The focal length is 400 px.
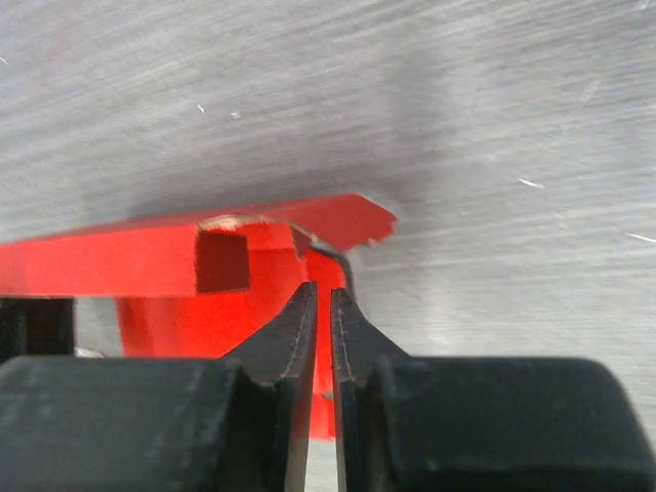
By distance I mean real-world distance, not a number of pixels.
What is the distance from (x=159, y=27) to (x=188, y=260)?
148 mm

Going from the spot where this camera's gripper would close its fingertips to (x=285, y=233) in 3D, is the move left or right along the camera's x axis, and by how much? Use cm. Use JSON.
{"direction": "left", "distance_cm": 2.0}

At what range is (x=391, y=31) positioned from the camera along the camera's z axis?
16.9 centimetres

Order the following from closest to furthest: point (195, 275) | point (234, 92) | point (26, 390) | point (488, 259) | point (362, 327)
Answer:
point (26, 390) → point (362, 327) → point (195, 275) → point (488, 259) → point (234, 92)

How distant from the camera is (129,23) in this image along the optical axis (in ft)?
0.70

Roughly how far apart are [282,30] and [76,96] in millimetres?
141

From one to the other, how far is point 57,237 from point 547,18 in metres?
0.21

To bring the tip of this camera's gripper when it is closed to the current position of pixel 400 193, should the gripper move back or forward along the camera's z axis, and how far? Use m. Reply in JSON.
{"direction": "forward", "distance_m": 0.035}

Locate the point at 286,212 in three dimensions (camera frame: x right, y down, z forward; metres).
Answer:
(-0.014, -0.011, 0.130)

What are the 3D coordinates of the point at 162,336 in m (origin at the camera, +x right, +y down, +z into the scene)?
(-0.107, 0.058, 0.255)

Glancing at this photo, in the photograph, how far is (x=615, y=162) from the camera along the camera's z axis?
0.15m

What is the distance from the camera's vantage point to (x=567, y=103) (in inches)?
6.05

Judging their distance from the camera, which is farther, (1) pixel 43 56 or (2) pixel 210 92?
(1) pixel 43 56

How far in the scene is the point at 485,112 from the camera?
0.540 feet

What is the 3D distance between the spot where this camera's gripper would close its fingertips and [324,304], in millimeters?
56

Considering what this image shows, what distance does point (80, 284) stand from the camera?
0.15 meters

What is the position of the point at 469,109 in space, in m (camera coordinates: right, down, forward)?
(0.058, -0.057, 0.166)

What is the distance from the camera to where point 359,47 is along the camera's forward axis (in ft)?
0.58

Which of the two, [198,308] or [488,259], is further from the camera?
[198,308]

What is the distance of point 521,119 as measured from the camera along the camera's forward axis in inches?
6.32

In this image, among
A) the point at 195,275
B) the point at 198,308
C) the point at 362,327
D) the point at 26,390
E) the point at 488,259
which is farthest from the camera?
the point at 198,308

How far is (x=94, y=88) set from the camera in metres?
0.23

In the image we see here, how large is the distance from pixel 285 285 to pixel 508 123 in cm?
13.1

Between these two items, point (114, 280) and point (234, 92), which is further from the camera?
point (234, 92)

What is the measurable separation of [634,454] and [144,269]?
0.455 ft

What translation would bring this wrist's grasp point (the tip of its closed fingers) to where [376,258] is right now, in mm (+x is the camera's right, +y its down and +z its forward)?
(26, -12, 47)

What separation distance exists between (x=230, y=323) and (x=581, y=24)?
0.21 meters
